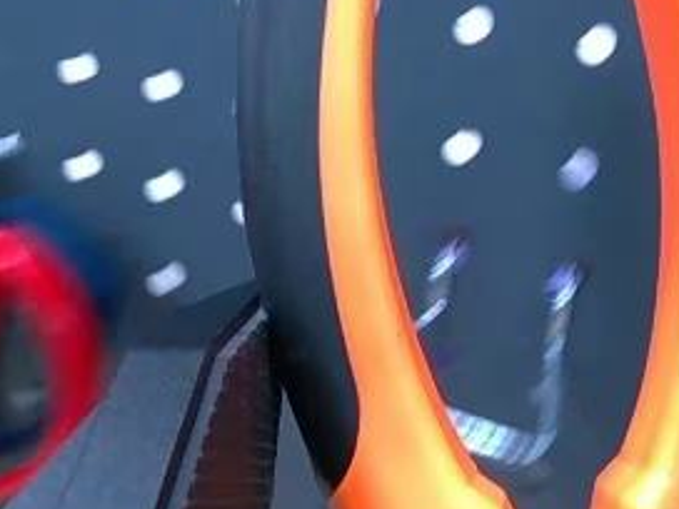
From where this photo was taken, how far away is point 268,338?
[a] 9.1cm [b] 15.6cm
a
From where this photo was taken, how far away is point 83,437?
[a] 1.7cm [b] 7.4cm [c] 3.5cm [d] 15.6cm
b
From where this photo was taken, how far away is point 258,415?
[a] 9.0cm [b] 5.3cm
a
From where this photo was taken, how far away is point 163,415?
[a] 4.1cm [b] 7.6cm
b
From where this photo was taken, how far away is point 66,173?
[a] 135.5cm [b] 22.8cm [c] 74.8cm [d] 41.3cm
b
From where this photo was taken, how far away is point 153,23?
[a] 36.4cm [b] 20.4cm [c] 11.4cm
b
